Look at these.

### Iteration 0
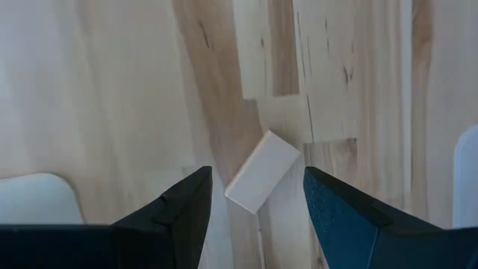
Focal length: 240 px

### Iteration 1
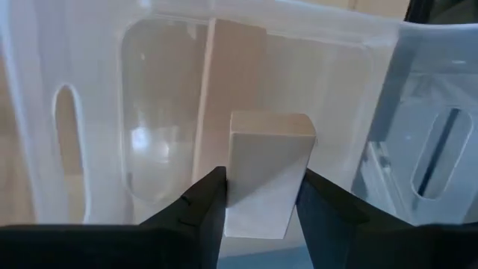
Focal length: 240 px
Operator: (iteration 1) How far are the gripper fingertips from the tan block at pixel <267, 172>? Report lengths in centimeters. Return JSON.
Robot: {"value_cm": 1.9}
